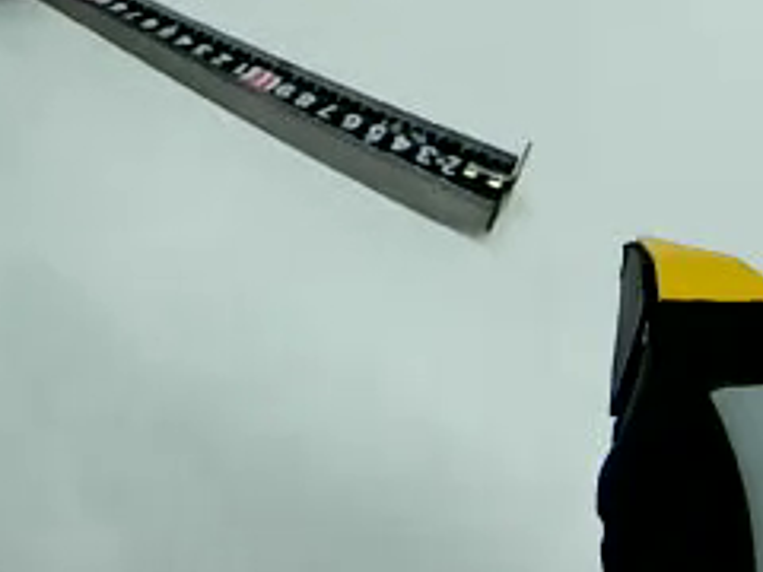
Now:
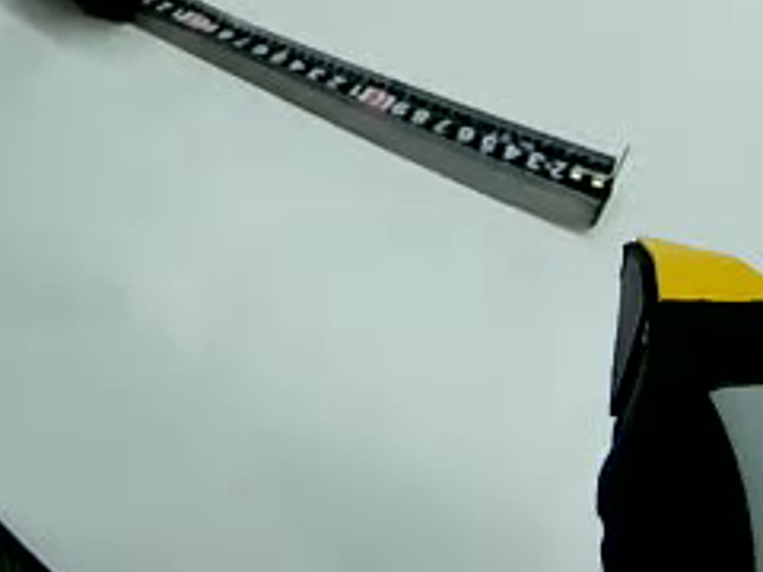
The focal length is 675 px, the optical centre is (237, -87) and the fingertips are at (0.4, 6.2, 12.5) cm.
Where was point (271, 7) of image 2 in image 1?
out of view
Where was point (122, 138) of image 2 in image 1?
[17, 109]
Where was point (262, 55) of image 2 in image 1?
[151, 29]
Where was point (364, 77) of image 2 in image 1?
[250, 56]
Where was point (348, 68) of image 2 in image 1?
[235, 45]
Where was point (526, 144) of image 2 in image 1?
[418, 136]
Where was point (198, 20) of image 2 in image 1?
out of view
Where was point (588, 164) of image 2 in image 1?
[486, 162]
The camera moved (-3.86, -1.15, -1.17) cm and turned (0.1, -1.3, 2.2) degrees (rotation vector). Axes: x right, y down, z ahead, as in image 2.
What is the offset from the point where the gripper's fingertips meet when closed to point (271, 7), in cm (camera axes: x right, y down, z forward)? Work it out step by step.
Same point in image 1: out of view, so can't triangulate
Depth by eye ≈ 32.9 cm
Right of the camera = (x - centre x) · depth / focal length = (271 - 237) · 32.9 / 675 = 1.7 cm
Down from the camera = (y - centre y) · depth / focal length = (7 - (-87)) · 32.9 / 675 = 4.6 cm
From the fingertips = (right, down, depth) - fingertips = (1.7, 4.6, 32.9) - (0.4, 6.2, 12.5) = (1.3, -1.6, 20.4) cm
Would the fingertips close on that exact spot? no
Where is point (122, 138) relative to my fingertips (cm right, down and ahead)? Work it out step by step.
Same point in image 1: (17, 109)
Lens distortion: too large to triangulate
Depth by eye ≈ 27.1 cm
Right of the camera ≈ -4.8 cm
Down from the camera ≈ 9.5 cm
From the fingertips = (right, down, depth) - fingertips = (-4.8, 9.5, 27.1) - (0.4, 6.2, 12.5) = (-5.2, 3.3, 14.6) cm
Would the fingertips close on that exact spot? no
